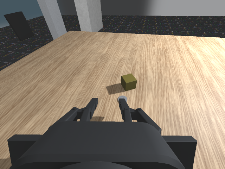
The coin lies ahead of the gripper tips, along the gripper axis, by 4 cm.
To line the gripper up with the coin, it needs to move 3 cm right.
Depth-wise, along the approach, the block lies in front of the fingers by 4 cm.
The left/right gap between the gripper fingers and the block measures 4 cm right.
